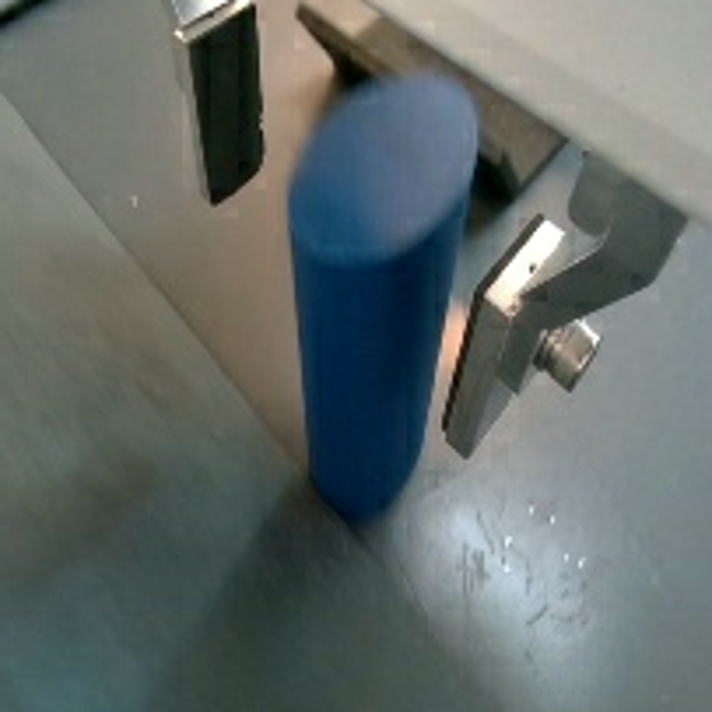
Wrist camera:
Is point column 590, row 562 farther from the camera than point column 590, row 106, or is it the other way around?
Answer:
point column 590, row 562
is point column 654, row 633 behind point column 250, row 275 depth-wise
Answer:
Nope
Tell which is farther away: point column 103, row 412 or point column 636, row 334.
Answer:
point column 636, row 334
